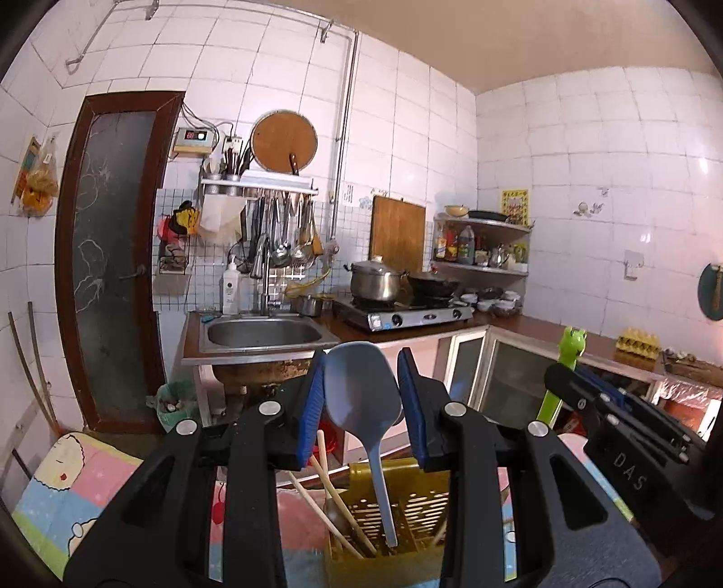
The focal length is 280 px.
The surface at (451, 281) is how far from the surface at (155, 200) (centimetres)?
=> 159.8
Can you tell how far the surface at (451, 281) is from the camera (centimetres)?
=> 148.5
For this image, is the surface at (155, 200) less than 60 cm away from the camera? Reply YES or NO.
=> NO
